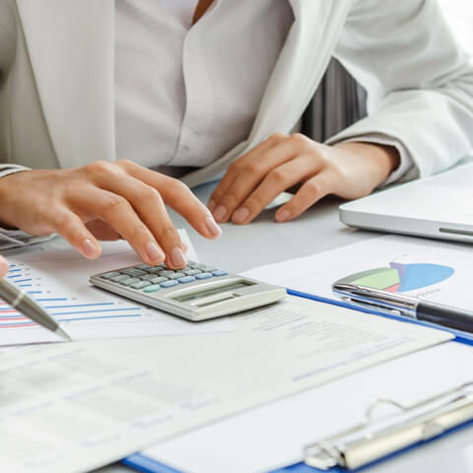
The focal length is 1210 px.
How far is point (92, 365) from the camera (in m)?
0.656
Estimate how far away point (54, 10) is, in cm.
100.5
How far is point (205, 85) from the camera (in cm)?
112.4
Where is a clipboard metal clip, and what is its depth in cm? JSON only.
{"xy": [402, 427], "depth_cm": 57.0}
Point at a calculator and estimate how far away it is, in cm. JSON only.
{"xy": [188, 289], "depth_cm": 75.6}
